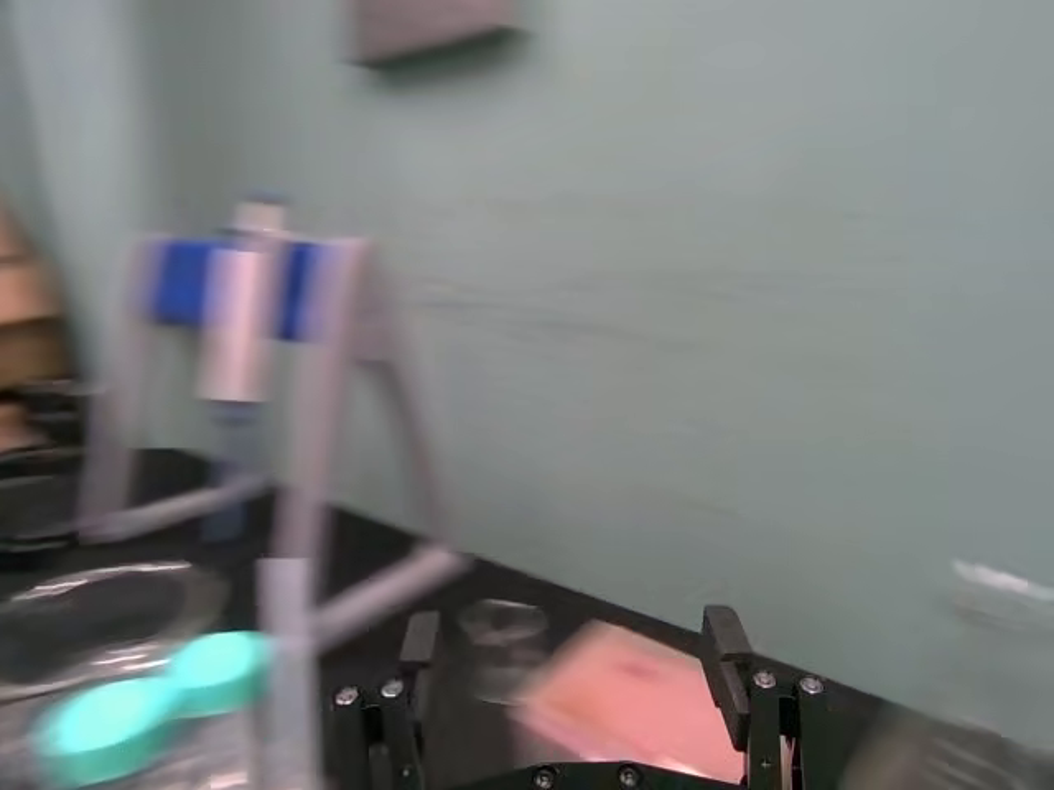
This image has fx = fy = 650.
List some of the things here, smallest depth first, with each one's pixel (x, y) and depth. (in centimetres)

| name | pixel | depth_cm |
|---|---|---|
| teal lid | [111, 731] | 20.7 |
| teal lid | [223, 672] | 23.5 |
| clear plastic container | [990, 695] | 23.8 |
| clear plastic container | [65, 637] | 30.3 |
| pink box | [615, 693] | 32.8 |
| small clear glass beaker | [506, 639] | 38.0 |
| white pipette stand | [330, 298] | 41.0 |
| cardboard box | [25, 293] | 151.5 |
| cardboard box | [13, 242] | 152.1 |
| cardboard box | [32, 349] | 155.6 |

